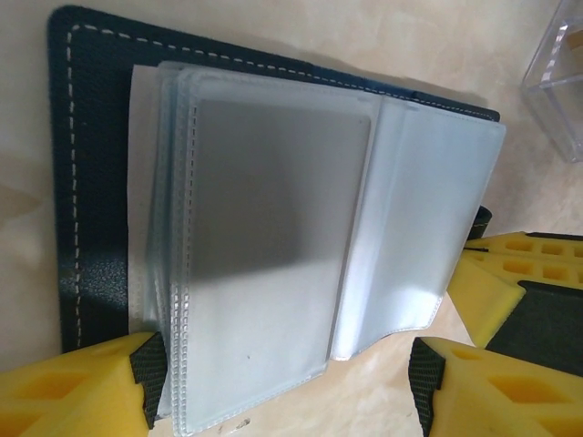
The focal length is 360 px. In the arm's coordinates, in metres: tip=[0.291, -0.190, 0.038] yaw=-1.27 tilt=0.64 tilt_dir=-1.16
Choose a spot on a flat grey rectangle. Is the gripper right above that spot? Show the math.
Flat grey rectangle: at (273, 237)
Where the gripper would land: (265, 329)
Gap right in the image ≈ 0.004 m
Gap up in the image ≈ 0.028 m
Image right, in the arm's axes = (cos(yaw), sin(yaw)) = (cos(-1.27), sin(-1.27)) = (0.296, -0.955)
Image up, in the arm's axes = (-sin(yaw), cos(yaw)) = (0.955, 0.296)
Move = gap right * image right + gap up * image up = 0.004 * (0.296, -0.955) + 0.028 * (0.955, 0.296) = (0.028, 0.004) m
Goal = tip + move = (0.291, -0.190) + (0.028, 0.004) = (0.319, -0.186) m
Distance to move = sqrt(0.028^2 + 0.004^2) = 0.028 m
Lined up (within 0.02 m)? 0.028 >= 0.02, so no
